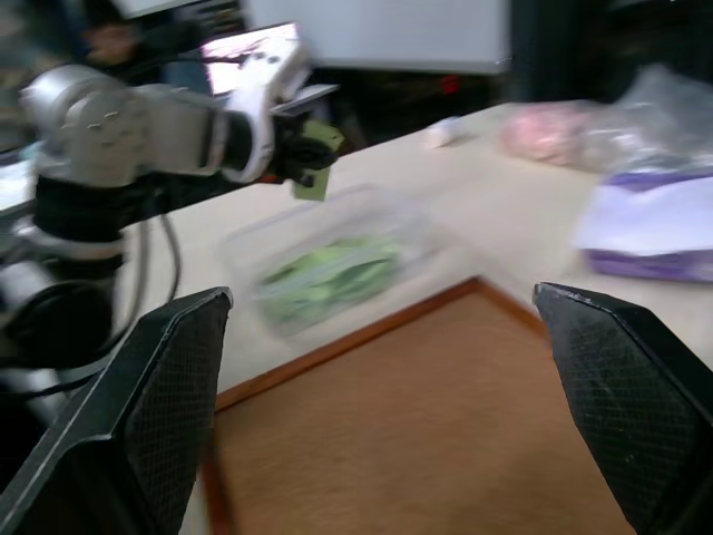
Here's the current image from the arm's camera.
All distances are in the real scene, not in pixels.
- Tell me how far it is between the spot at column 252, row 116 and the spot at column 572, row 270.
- Around 31.9 cm.
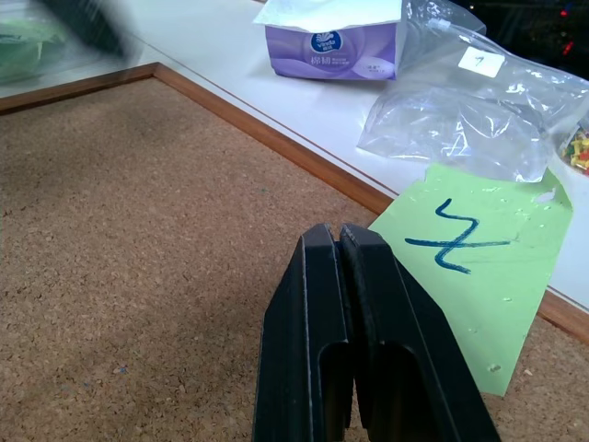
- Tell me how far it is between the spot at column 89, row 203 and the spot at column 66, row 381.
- Around 9.3 cm.
